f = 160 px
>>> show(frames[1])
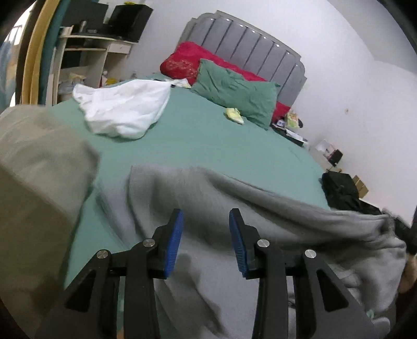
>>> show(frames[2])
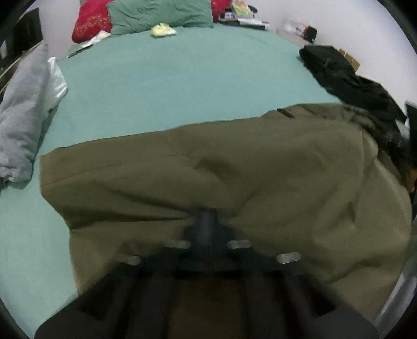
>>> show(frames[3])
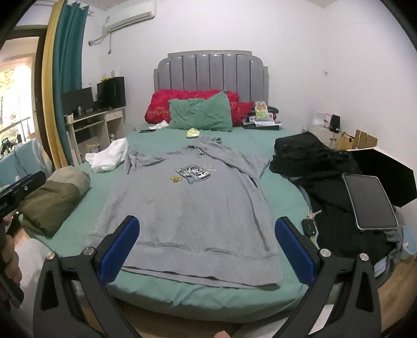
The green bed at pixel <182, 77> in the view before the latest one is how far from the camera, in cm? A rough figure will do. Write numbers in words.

twenty-nine centimetres

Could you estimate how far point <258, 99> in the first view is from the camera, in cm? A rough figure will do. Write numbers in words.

ninety-nine centimetres

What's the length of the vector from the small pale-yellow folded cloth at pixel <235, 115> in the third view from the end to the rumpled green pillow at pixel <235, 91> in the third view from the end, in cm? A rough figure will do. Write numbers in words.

thirty centimetres

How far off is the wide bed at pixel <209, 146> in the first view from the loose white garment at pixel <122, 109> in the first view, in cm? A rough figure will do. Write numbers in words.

twenty-six centimetres

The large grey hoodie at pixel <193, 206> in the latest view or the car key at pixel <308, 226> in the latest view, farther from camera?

the large grey hoodie

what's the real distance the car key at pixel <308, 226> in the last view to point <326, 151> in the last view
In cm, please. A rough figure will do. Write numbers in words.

thirty-two centimetres

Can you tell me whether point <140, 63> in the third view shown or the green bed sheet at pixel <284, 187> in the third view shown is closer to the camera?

the green bed sheet at pixel <284, 187> in the third view shown

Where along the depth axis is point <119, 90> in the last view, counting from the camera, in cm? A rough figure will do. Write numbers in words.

one hundred sixty-nine centimetres

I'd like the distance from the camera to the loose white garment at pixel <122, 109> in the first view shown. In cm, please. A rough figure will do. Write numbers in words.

thirty-two centimetres

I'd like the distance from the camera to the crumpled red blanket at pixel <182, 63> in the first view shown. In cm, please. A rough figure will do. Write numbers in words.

one hundred seven centimetres

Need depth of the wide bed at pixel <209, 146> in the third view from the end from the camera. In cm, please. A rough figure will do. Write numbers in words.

forty-seven centimetres

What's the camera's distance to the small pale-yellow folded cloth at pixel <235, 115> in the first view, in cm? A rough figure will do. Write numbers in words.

eighty-four centimetres

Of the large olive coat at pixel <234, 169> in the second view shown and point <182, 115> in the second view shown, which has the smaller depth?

the large olive coat at pixel <234, 169> in the second view shown

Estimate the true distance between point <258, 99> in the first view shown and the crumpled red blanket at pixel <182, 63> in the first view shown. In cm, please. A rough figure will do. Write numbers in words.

sixty-seven centimetres

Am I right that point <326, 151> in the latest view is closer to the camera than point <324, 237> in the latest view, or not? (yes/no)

no

